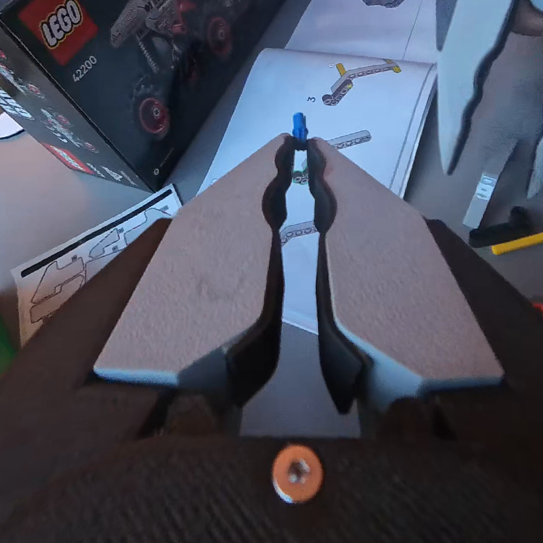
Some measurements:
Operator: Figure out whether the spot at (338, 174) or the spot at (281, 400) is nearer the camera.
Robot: spot at (338, 174)
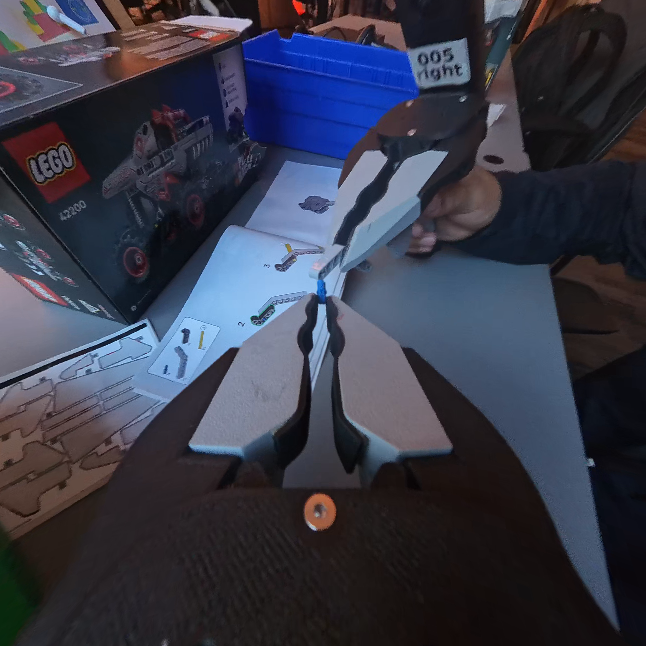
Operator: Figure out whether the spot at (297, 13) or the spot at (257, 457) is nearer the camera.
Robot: spot at (257, 457)
